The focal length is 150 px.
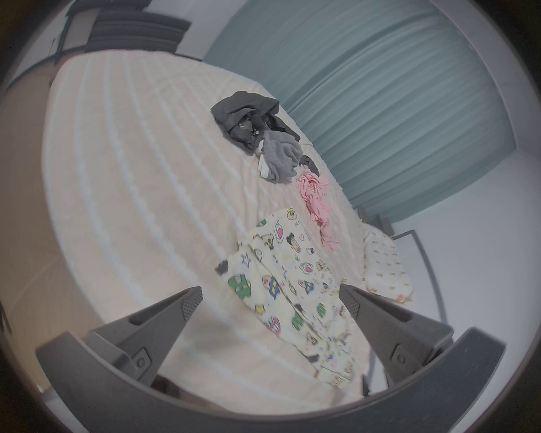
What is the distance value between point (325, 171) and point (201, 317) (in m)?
1.136

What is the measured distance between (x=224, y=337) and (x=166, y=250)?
0.171 m

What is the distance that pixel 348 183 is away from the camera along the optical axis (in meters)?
1.470

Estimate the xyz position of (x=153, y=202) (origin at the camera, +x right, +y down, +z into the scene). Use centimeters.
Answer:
(-19.7, -2.4, 20.7)

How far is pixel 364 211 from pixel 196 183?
1.795 metres

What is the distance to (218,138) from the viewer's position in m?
0.388

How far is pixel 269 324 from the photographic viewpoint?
0.245 meters

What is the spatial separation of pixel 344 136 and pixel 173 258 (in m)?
1.632

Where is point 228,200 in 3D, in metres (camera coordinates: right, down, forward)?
(-0.093, -0.037, 0.324)

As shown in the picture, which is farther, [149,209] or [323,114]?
[323,114]

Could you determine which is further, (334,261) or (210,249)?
(334,261)

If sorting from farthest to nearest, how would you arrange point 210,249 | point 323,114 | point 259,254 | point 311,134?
point 311,134, point 323,114, point 259,254, point 210,249

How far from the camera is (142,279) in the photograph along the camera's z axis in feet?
0.510

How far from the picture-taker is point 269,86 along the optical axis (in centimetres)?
127.7

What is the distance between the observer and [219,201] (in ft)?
1.007

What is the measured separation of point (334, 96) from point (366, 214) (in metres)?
1.334

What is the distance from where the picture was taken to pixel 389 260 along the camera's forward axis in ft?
2.788

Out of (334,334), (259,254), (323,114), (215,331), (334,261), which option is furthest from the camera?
(323,114)

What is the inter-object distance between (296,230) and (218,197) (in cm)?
25.2

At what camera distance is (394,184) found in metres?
1.230

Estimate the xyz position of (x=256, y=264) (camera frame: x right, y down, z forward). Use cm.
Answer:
(-2.6, 9.4, 27.7)

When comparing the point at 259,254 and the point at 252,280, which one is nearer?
the point at 252,280

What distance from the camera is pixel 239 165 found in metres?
0.398
